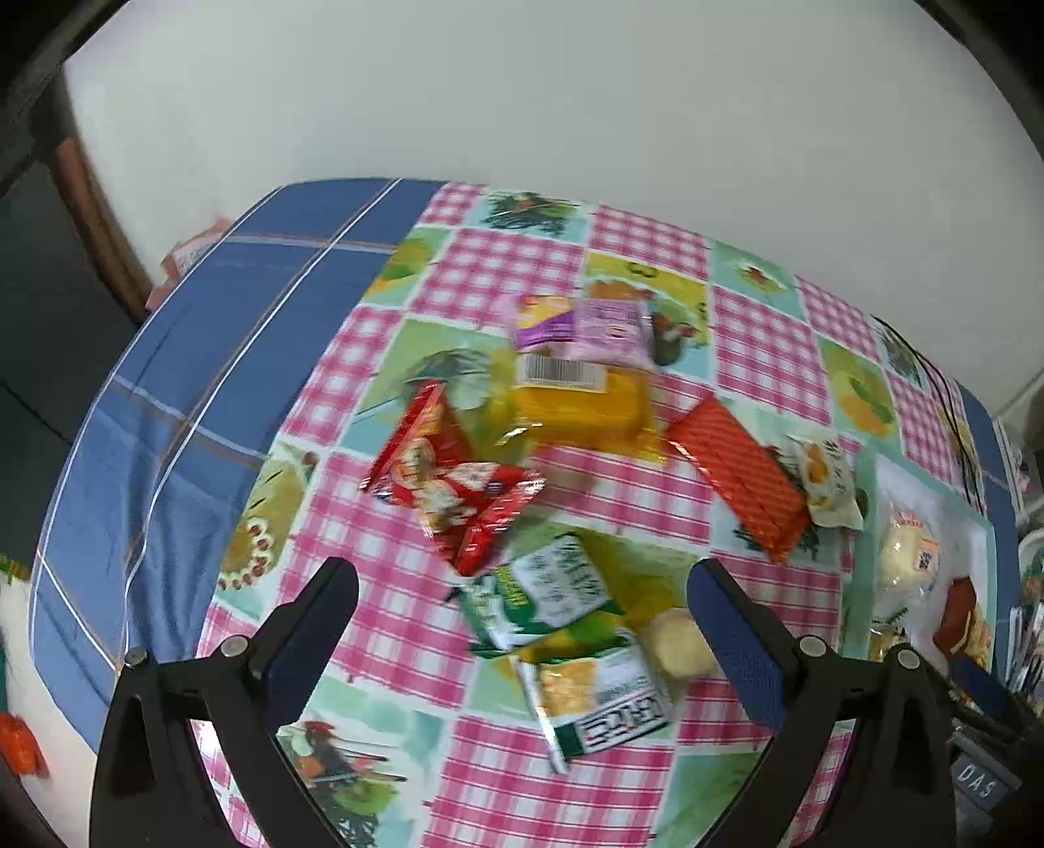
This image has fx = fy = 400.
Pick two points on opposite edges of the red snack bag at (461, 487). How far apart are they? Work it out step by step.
Physical size ≈ 7.7 cm
Endpoints: (395, 430), (507, 527)
Size in the image = sqrt((507 - 395)^2 + (527 - 430)^2) = 148 px
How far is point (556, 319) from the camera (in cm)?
24.5
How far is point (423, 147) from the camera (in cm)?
36.0
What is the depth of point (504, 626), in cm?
17.4
